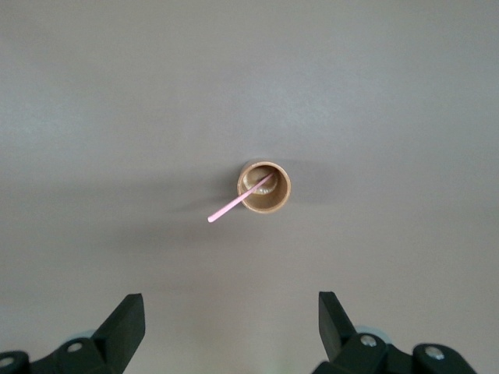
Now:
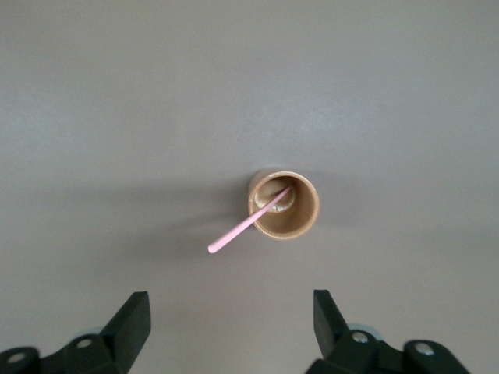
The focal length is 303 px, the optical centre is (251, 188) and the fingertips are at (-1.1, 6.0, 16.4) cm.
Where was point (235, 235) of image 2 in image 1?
[226, 210]
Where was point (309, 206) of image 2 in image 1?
[284, 188]
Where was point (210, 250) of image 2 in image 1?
[209, 220]
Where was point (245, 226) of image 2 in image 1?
[234, 203]
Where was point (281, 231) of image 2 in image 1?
[264, 207]
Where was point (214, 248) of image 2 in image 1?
[211, 219]
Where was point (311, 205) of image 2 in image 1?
[285, 186]
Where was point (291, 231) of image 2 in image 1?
[272, 206]
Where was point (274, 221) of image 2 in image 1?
[261, 201]
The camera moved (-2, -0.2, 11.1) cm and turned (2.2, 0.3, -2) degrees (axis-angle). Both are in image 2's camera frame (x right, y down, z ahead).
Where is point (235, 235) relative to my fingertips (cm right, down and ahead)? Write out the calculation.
In image 1: (226, 210)
Lens distortion: small
Corrected for the turn = (226, 210) rotated by (-2.2, -0.3, 2) degrees = (223, 221)
Parallax in y = 221 − 235 = -14 px
Pixels from centre = 221 − 188 = 33 px
Depth = (focal length × move down − pixels from centre × move ahead) / parallax = (303 × (-0.2) − 33 × 11.1) / (-14) = (-60.6 − 366.3) / (-14) = -426.9 / (-14) = 30.5 cm
Right of the camera = (x − centre x) × depth / focal length = (235 − 251) × 30.5 / 303 = -1.6 cm
Down from the camera = (y − centre y) × depth / focal length = (235 − 188) × 30.5 / 303 = 4.7 cm
Offset = (right, down, depth) − fingertips = (-1.6, 4.7, 30.5) − (-1.1, 6.0, 16.4) = (-0.5, -1.3, 14.1) cm
If I closed now, would that point be between the fingertips? no
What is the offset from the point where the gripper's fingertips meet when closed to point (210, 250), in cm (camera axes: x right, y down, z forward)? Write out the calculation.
In image 1: (209, 220)
Lens distortion: small
Corrected for the turn = (209, 220) rotated by (-2.2, -0.3, 2) degrees = (206, 230)
Parallax in y = 230 − 250 = -20 px
Pixels from centre = 230 − 188 = 42 px
Depth = (focal length × move down − pixels from centre × move ahead) / parallax = (303 × (-0.2) − 42 × 11.1) / (-20) = (-60.6 − 466.2) / (-20) = -526.8 / (-20) = 26.3 cm
Right of the camera = (x − centre x) × depth / focal length = (210 − 251) × 26.3 / 303 = -3.6 cm
Down from the camera = (y − centre y) × depth / focal length = (250 − 188) × 26.3 / 303 = 5.4 cm
Offset = (right, down, depth) − fingertips = (-3.6, 5.4, 26.3) − (-1.1, 6.0, 16.4) = (-2.5, -0.6, 9.9) cm
If I closed now, would that point be between the fingertips? no
